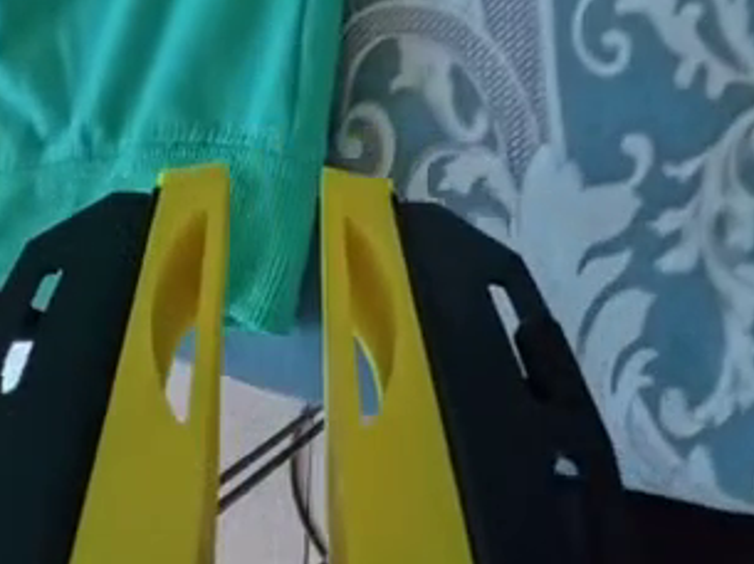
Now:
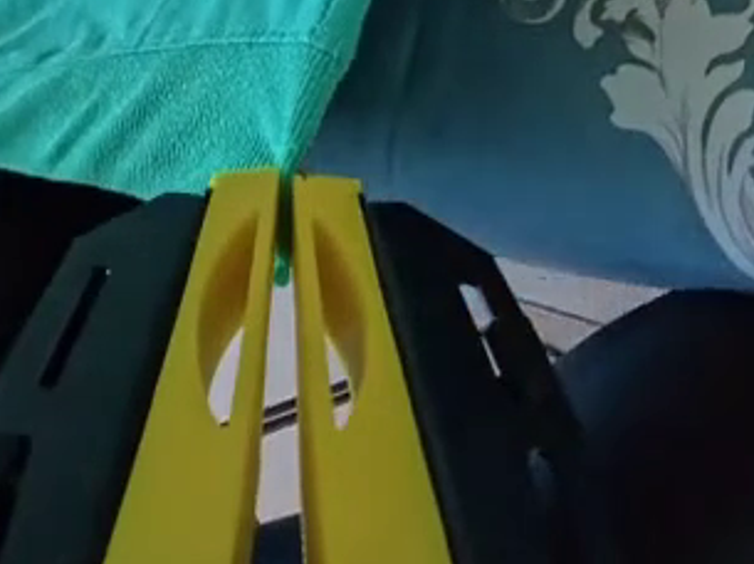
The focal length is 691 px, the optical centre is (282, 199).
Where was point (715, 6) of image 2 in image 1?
[589, 173]
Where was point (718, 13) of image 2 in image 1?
[592, 184]
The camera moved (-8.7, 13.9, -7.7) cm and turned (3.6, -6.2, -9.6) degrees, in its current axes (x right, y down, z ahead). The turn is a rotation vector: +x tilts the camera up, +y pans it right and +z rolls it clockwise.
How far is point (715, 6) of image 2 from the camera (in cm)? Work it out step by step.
In image 1: (589, 173)
Lens distortion: too large to triangulate
Depth by eye ≈ 33.7 cm
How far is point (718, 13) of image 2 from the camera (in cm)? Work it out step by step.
In image 1: (592, 184)
Lens distortion: too large to triangulate
Depth by eye ≈ 33.6 cm
